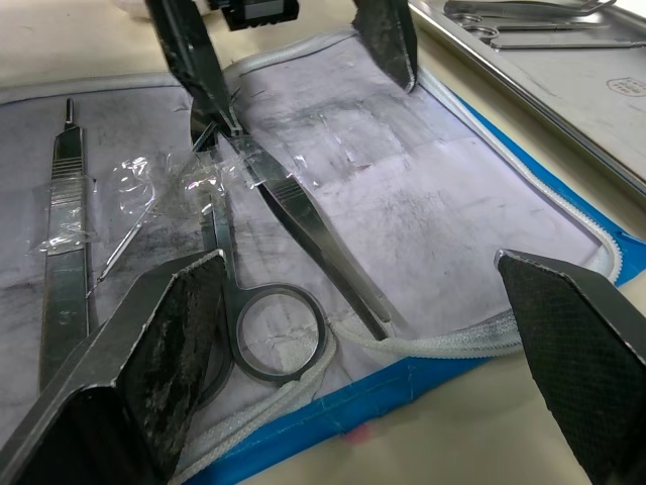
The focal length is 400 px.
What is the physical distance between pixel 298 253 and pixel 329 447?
50 mm

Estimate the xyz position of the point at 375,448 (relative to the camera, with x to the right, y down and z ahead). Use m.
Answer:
(0.011, 0.043, 0.082)

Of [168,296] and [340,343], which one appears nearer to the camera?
[168,296]

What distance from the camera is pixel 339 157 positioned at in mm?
135

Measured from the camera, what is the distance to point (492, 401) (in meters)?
0.088

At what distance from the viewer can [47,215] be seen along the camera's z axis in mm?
112

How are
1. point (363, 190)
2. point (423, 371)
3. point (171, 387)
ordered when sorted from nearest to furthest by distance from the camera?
point (171, 387)
point (423, 371)
point (363, 190)

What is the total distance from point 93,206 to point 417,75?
134 millimetres

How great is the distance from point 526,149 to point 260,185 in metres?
0.099

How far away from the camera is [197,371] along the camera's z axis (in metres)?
0.079

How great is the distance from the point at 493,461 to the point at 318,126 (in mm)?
114

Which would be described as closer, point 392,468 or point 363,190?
point 392,468

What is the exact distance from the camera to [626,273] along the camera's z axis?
0.109m

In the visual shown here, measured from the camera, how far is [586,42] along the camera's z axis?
0.740 feet

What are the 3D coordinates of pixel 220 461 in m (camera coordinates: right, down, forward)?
(-0.020, 0.043, 0.077)

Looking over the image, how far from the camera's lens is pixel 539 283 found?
8.0 centimetres

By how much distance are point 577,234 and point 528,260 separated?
0.044m

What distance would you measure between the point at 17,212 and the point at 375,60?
15.0 cm

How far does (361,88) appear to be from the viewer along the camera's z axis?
16.5cm

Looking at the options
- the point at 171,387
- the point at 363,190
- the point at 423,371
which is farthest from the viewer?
the point at 363,190

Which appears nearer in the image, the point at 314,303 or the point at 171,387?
the point at 171,387

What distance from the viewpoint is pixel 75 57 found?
19.1 cm

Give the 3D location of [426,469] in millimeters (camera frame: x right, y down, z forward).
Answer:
(21, 47, 80)
